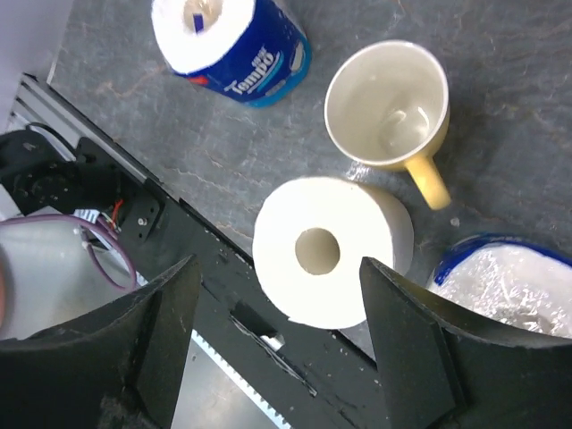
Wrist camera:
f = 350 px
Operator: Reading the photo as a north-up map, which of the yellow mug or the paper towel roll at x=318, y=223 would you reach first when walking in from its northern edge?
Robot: the yellow mug
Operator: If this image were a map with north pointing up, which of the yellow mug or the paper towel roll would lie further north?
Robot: the yellow mug
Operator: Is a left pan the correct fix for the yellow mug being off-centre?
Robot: no
